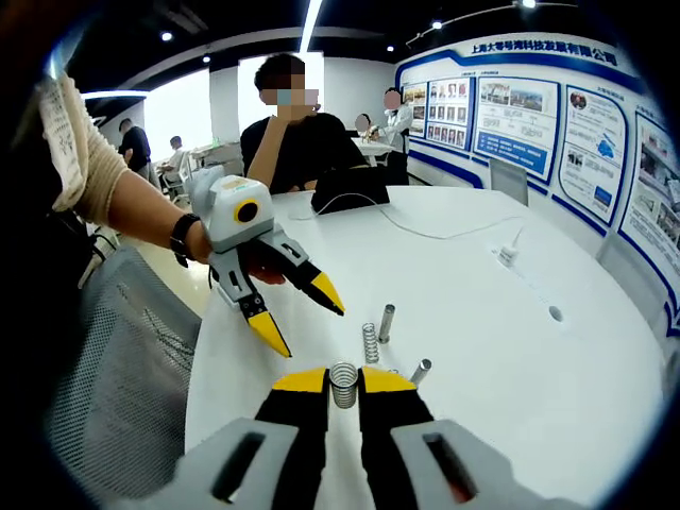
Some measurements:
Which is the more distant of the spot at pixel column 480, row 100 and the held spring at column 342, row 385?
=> spot at pixel column 480, row 100
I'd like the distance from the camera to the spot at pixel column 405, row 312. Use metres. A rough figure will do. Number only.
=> 0.31
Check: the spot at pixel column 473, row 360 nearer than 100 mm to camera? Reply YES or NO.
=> NO.
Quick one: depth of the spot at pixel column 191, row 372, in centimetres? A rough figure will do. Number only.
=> 21
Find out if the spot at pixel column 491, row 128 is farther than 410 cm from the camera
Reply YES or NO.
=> NO.
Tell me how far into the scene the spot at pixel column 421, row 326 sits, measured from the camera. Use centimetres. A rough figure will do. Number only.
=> 29
